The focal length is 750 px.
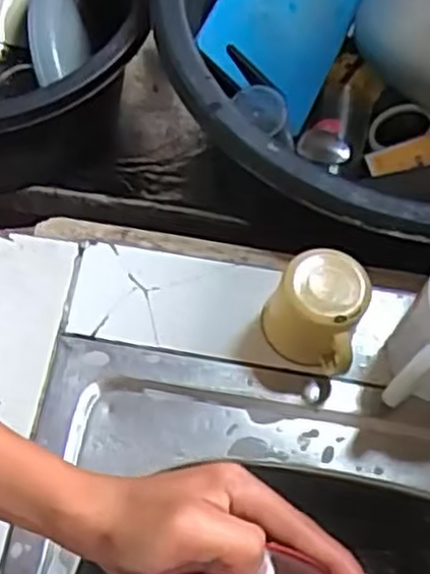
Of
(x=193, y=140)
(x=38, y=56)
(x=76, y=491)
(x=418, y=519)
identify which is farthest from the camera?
(x=193, y=140)

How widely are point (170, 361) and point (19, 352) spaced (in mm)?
126

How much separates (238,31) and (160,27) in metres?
0.119

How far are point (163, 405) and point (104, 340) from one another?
7.5 centimetres

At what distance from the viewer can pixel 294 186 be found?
65.2 cm

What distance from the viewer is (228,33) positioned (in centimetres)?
82.5

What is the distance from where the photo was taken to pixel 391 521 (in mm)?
622

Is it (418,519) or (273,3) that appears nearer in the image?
(418,519)

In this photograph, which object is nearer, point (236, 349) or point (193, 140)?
point (236, 349)

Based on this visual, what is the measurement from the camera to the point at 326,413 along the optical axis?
1.982 feet

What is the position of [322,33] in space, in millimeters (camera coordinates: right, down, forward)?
(116, -278, 877)

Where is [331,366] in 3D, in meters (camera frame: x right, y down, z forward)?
(0.094, 0.066, 0.617)

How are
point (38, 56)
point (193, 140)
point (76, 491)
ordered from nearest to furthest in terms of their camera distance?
point (76, 491)
point (38, 56)
point (193, 140)

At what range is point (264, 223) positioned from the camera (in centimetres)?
89.9

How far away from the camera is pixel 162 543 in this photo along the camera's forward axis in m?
0.334

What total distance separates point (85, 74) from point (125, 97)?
10.56 inches

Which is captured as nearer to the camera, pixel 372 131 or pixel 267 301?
pixel 267 301

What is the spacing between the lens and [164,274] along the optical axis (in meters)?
0.654

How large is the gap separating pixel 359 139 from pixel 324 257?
1.032ft

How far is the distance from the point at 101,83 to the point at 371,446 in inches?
16.57

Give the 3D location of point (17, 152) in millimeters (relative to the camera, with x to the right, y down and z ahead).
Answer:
(-225, -153, 854)

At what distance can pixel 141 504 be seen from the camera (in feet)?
1.157

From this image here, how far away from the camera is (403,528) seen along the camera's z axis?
2.037 feet
